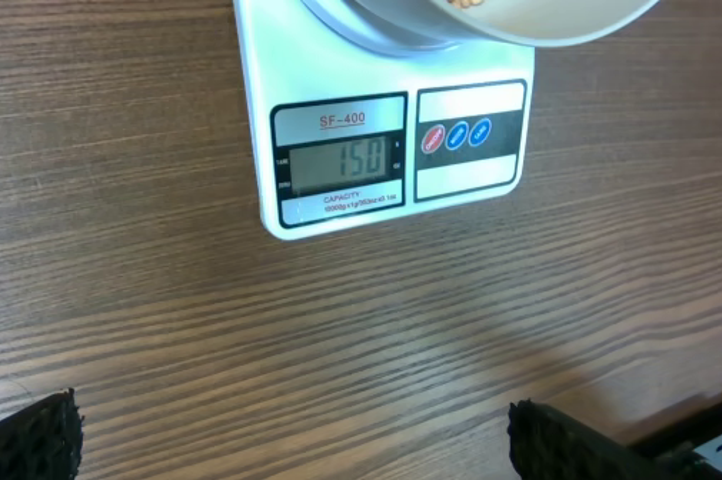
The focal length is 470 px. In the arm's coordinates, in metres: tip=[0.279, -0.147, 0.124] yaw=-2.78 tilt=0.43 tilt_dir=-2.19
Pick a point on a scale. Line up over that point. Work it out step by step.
Scale: pixel (389, 107)
Spot straight below the gripper: (204, 268)
Offset right in the picture ~ 0.084 m
Offset up in the picture ~ 0.074 m
Picture right, in the arm's axes = (cos(yaw), sin(yaw)) = (cos(-2.78), sin(-2.78)) = (-0.935, -0.354)
Picture up, in the arm's axes = (-sin(yaw), cos(yaw)) = (0.354, -0.935)
Move = offset right * picture right + offset up * picture up = 0.084 * (-0.935, -0.354) + 0.074 * (0.354, -0.935) = (-0.052, -0.099) m
Goal = tip + move = (0.279, -0.147) + (-0.052, -0.099) = (0.227, -0.246) m
Distance to move = sqrt((-0.052)**2 + (-0.099)**2) = 0.112 m
Already lined up (within 0.02 m)? 0.112 >= 0.02, so no
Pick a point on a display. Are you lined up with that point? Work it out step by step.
Display: pixel (332, 165)
Spot straight below the gripper: (204, 268)
Offset right in the picture ~ 0.057 m
Offset up in the picture ~ 0.049 m
Picture right, in the arm's axes = (cos(yaw), sin(yaw)) = (cos(-2.78), sin(-2.78)) = (-0.935, -0.354)
Picture up, in the arm's axes = (-sin(yaw), cos(yaw)) = (0.354, -0.935)
Move = offset right * picture right + offset up * picture up = 0.057 * (-0.935, -0.354) + 0.049 * (0.354, -0.935) = (-0.036, -0.066) m
Goal = tip + move = (0.279, -0.147) + (-0.036, -0.066) = (0.243, -0.213) m
Distance to move = sqrt((-0.036)**2 + (-0.066)**2) = 0.075 m
Lined up (within 0.02 m)? 0.075 >= 0.02, so no
